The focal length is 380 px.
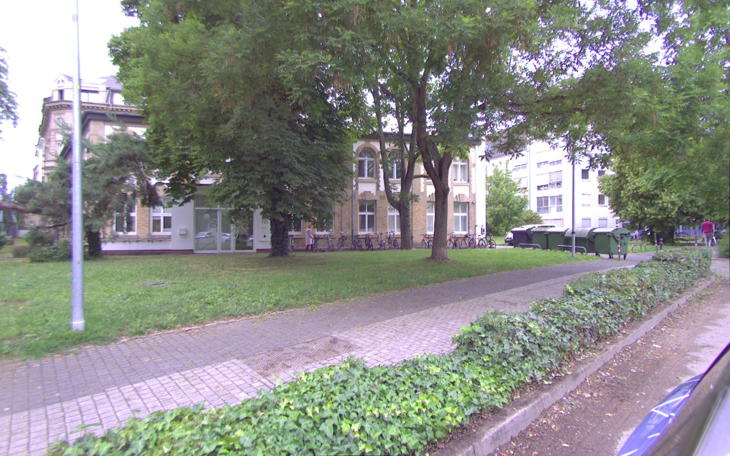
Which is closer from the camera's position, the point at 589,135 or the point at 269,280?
the point at 269,280

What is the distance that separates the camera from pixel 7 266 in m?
13.1

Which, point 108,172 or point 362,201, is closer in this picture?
point 108,172

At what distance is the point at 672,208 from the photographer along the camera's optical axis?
2979cm

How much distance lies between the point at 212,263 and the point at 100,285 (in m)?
5.25

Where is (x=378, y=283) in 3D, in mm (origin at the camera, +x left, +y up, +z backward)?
(-415, -1299, -8461)

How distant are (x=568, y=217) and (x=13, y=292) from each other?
174 feet

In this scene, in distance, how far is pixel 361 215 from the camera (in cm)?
2938

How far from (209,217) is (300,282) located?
16320 mm

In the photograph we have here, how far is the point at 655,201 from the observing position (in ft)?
103

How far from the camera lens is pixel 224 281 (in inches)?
357

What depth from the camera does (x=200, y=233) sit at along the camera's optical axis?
899 inches

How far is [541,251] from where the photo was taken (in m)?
18.9

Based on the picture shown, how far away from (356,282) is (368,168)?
21888 mm

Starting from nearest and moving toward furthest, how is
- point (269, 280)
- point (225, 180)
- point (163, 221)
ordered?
point (269, 280) < point (225, 180) < point (163, 221)

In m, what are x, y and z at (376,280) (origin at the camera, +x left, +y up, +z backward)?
(-0.39, -1.30, -8.96)

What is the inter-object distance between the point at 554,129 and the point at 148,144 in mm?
16926

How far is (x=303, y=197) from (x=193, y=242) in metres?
12.1

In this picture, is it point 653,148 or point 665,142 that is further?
point 653,148

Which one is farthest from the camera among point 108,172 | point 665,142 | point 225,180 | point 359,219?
point 359,219

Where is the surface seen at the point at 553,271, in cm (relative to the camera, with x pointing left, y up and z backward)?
(-546, -130, -1063)

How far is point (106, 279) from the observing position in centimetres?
1011

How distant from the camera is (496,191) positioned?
41793 millimetres
